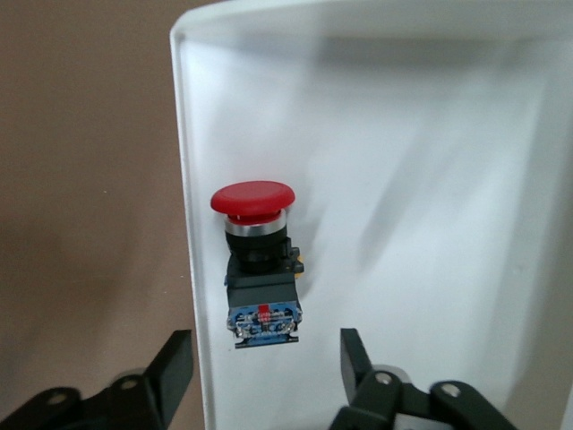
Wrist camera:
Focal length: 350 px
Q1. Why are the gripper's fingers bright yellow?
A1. The gripper's fingers are not yellow; they are black.

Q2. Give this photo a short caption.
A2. Red push button in a white tray

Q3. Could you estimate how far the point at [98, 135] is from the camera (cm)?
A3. Estimated at 30.0cm.

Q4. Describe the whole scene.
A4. A push-button switch with a red mushroom-shaped top lies in a white tray. The tray rests on a plain brown surface, and two black gripper fingers reach in from the bottom of the view.

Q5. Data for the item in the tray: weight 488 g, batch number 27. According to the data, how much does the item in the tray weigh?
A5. 488 g

